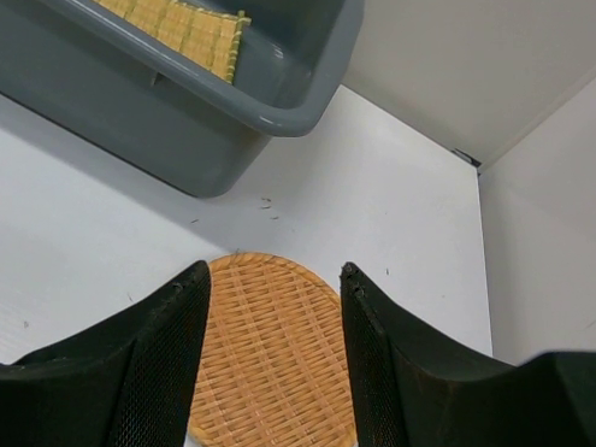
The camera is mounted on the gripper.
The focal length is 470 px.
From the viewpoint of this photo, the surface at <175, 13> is 56.0cm away.
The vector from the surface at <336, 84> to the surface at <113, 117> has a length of 18.2cm.
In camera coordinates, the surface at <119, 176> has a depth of 41.0cm.
